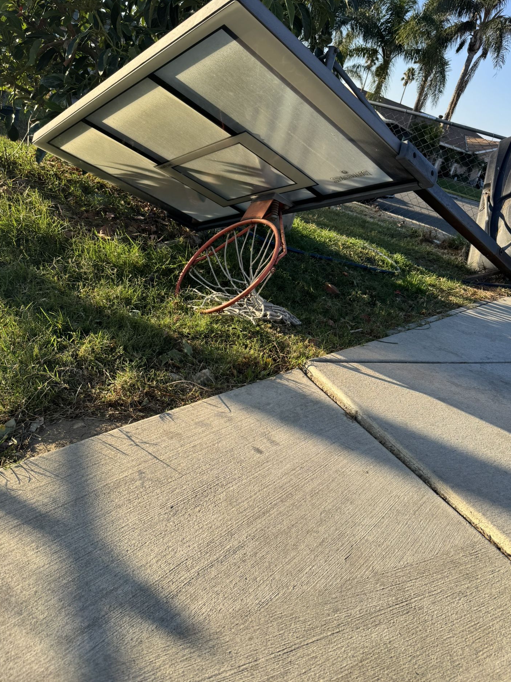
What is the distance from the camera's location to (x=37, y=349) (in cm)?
247

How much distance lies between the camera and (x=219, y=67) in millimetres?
2439

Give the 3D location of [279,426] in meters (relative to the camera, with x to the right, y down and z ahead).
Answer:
(0.12, 0.42, 2.36)

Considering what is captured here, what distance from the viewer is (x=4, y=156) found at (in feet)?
14.5

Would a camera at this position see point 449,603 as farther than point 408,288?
No

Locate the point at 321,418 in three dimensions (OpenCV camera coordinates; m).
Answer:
(0.35, 0.40, 2.48)

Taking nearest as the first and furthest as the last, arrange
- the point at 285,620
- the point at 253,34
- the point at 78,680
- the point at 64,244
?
the point at 78,680
the point at 285,620
the point at 253,34
the point at 64,244

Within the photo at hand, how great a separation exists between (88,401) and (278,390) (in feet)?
3.33

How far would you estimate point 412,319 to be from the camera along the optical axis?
14.1ft

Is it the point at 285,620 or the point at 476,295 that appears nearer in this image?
the point at 285,620

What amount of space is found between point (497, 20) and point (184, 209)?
45626 mm

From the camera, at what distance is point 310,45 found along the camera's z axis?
4.20 meters

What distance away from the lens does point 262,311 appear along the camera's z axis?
339cm

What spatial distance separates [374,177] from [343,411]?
1.56m

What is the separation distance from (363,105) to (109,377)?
1989 mm

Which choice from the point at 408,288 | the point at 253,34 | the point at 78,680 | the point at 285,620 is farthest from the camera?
the point at 408,288

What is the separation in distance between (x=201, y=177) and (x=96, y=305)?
132 cm

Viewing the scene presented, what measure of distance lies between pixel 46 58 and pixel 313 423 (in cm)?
368

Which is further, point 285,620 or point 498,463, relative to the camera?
point 498,463

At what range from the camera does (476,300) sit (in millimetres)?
5347

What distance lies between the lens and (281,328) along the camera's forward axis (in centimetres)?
346

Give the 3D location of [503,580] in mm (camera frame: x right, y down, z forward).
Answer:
(900, 869, 1728)

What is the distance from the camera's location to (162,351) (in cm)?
284
